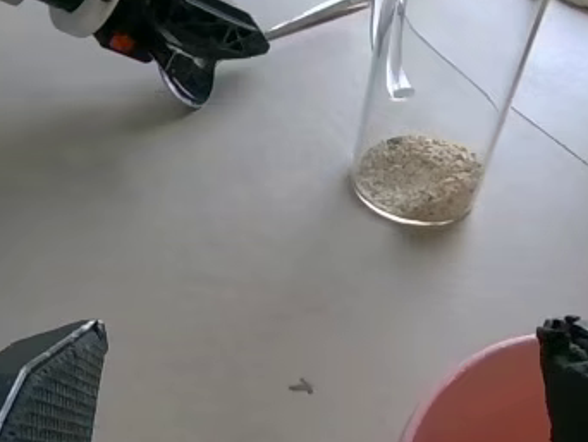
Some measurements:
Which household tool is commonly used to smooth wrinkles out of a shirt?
An iron
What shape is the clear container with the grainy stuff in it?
A cylinder
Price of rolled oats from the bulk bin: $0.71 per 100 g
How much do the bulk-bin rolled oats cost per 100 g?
$0.71 per 100 g
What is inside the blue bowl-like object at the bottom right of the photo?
The bowl-like object at the bottom right is pink, not blue.
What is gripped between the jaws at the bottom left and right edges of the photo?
Nothing
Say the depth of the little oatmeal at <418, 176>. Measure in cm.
29.8
